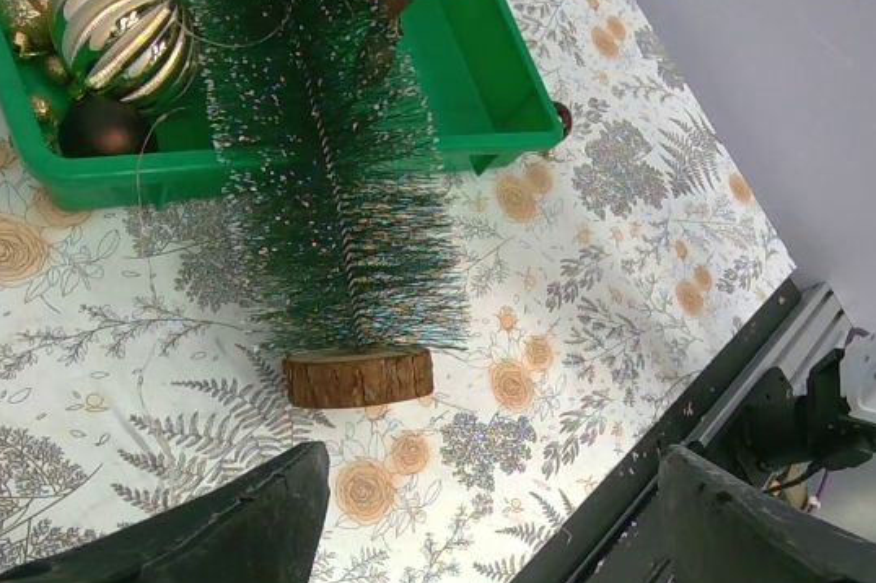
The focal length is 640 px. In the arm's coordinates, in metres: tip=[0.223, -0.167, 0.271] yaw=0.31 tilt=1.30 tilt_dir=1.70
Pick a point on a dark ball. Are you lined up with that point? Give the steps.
Dark ball: pixel (98, 126)
Spot straight below the gripper: (241, 553)
Error right in the image ≈ -0.117 m
Error up in the image ≈ 0.206 m
Image right, in the arm's axes = (cos(yaw), sin(yaw)) = (cos(0.31), sin(0.31)) = (0.952, 0.305)
Image up, in the arm's axes = (-sin(yaw), cos(yaw)) = (-0.305, 0.952)
Move = error right × image right + error up × image up = -0.117 × (0.952, 0.305) + 0.206 × (-0.305, 0.952) = (-0.174, 0.160) m
New position = tip + move = (0.223, -0.167) + (-0.174, 0.160) = (0.049, -0.007) m
Distance to move = √((-0.174)² + 0.160²) = 0.236 m
Lined up (within 0.02 m)? 0.236 ≥ 0.02, so no
